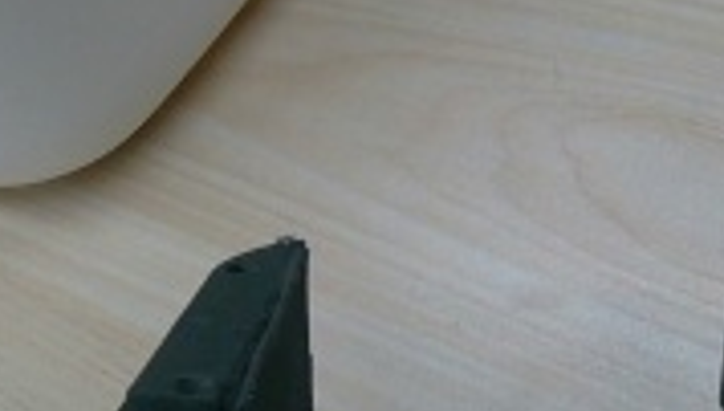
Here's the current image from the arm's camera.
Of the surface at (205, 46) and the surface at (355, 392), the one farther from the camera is the surface at (205, 46).
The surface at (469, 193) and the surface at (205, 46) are 2.5in apart.
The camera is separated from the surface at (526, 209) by 6.4in.
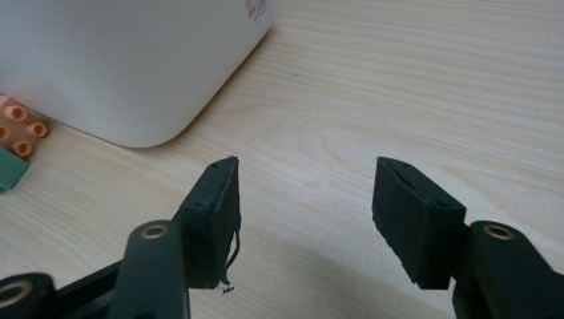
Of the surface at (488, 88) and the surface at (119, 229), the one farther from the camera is the surface at (488, 88).
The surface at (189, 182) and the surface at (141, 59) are 2.7in apart.
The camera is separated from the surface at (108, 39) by 4.8in.
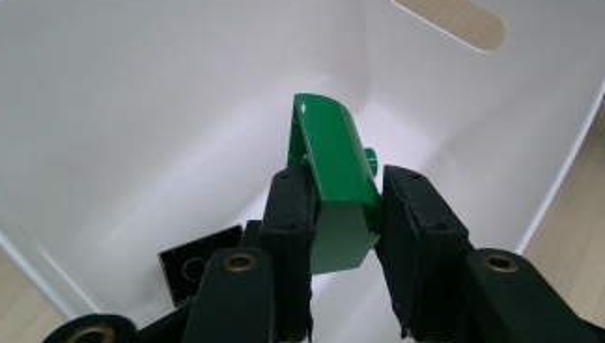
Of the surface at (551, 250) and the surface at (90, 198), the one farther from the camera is the surface at (551, 250).
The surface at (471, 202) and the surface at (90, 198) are 9.5in apart.
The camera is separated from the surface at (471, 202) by 10.9in.
